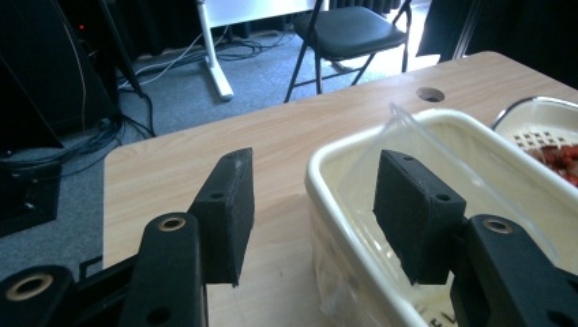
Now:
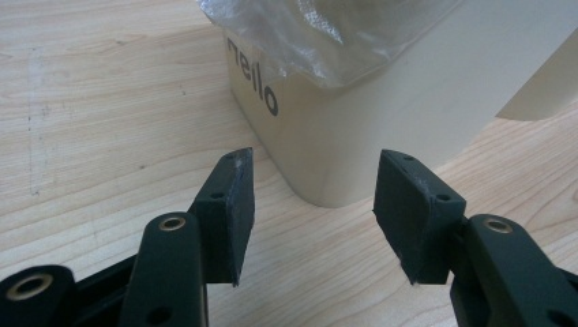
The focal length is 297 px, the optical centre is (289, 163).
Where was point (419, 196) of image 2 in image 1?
on the gripper
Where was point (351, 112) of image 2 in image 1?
out of view
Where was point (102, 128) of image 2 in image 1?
[232, 312]
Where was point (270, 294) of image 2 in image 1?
out of view
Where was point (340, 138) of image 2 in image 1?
out of view
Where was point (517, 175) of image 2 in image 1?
out of view
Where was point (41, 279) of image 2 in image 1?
on the gripper
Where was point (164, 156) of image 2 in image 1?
out of view
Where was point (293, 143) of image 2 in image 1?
out of view
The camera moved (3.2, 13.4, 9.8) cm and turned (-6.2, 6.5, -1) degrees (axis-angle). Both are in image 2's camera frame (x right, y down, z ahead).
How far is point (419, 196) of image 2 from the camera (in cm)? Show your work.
Match in image 1: it moves with the camera, so can't triangulate
Estimated depth ≈ 7.8 cm
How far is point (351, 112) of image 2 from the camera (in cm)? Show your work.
Match in image 1: out of view, so can't triangulate
Estimated depth ≈ 10.7 cm
